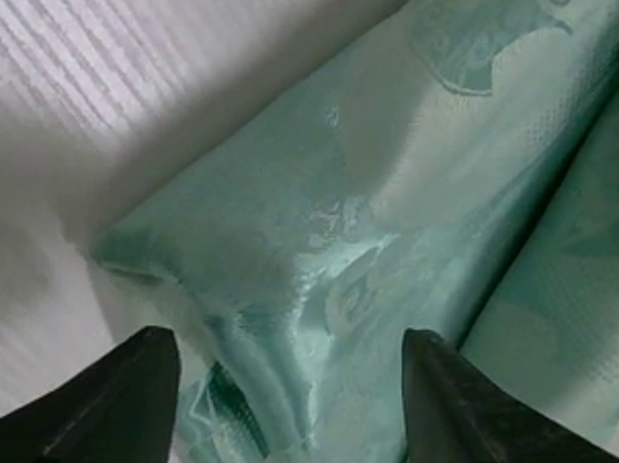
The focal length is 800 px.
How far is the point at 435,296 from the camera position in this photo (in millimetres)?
232

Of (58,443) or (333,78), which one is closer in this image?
(58,443)

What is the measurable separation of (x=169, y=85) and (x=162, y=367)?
54 mm

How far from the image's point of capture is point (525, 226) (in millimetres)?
243

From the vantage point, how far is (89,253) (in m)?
0.157

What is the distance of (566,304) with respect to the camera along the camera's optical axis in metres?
0.233

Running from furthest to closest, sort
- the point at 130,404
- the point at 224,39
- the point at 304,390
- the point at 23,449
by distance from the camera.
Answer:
the point at 304,390 > the point at 224,39 > the point at 130,404 > the point at 23,449

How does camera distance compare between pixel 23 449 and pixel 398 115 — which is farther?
pixel 398 115

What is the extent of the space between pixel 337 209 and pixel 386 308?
55 mm

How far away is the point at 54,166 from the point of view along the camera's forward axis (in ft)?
0.477

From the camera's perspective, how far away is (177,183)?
158 mm

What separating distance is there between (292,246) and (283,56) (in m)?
0.042

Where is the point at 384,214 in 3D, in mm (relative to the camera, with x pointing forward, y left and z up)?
(168, -16, 4)

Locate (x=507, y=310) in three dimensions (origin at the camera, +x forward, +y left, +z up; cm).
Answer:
(24.4, -6.0, -2.4)

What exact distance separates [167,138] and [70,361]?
0.163ft

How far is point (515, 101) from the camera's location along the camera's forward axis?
0.186 metres

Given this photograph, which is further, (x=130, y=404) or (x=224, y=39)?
(x=224, y=39)

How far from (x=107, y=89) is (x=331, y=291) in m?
0.062

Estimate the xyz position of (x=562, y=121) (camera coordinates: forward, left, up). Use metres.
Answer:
(0.208, -0.066, 0.028)

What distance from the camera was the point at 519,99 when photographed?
187 mm

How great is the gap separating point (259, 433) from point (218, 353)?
0.040 m

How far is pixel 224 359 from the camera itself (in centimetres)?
16.7

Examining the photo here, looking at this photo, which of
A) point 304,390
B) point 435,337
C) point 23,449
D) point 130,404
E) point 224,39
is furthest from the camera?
point 304,390
